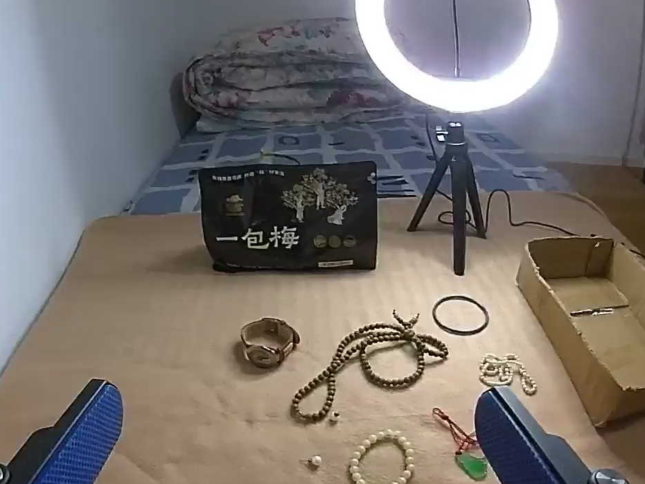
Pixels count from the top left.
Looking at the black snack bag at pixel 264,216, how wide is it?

14.2 cm

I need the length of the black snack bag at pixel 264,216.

23.5 cm

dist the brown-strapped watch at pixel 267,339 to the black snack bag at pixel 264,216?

17.3 cm

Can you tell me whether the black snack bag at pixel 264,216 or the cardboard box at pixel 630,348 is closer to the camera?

The cardboard box

